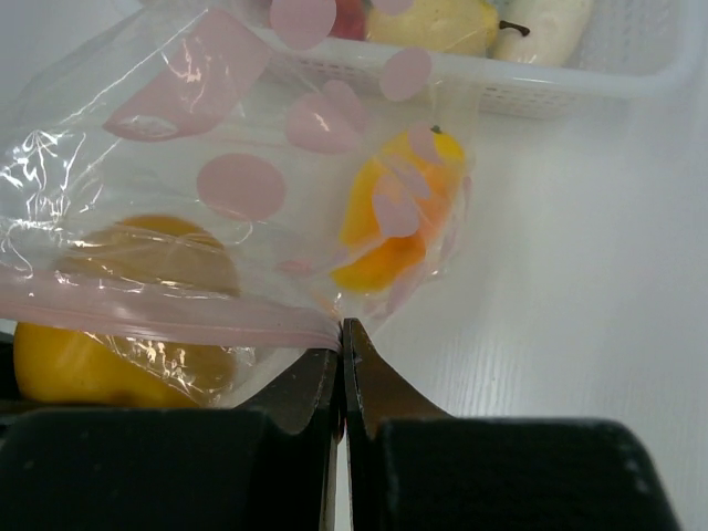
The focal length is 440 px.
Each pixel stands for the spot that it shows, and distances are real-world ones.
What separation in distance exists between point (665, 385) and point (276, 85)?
0.357 m

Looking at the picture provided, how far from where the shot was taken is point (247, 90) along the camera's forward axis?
32.0cm

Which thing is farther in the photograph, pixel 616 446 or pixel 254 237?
pixel 254 237

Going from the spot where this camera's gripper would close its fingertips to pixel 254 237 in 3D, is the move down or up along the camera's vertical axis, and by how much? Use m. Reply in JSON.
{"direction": "up", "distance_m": 0.043}

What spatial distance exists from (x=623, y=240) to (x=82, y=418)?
36.9cm

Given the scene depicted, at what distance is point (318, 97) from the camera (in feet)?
1.060

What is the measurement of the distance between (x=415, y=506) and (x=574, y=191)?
1.154 ft

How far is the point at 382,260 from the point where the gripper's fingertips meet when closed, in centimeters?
14.7

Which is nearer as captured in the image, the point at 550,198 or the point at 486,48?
the point at 486,48

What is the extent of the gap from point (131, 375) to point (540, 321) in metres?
0.268

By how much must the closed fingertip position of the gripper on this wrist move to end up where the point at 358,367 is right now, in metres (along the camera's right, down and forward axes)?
(0.005, 0.003, -0.049)

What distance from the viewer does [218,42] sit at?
1.028 ft

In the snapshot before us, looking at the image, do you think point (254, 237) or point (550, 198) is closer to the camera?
point (254, 237)

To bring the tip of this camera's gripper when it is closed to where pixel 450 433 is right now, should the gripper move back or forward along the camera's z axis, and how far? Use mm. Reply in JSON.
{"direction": "back", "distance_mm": 116}

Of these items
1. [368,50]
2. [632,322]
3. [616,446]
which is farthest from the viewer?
[632,322]

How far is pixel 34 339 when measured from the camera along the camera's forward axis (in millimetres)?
160

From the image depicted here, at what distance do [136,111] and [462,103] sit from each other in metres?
0.245

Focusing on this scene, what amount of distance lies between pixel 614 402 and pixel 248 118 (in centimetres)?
33.7

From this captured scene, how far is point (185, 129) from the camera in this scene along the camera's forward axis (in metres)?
0.324

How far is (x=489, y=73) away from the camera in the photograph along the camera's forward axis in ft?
0.821

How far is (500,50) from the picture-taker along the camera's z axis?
0.969 ft

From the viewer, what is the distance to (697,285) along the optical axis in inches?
12.50

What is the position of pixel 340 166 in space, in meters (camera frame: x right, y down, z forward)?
(-0.010, -0.075, 0.316)

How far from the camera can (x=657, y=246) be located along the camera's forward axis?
323 mm

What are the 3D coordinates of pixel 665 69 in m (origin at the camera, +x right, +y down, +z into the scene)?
(0.175, -0.113, 0.241)

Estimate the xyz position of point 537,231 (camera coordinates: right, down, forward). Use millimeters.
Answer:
(138, -28, 327)

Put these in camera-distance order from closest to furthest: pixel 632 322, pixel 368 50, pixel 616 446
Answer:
pixel 616 446 → pixel 368 50 → pixel 632 322
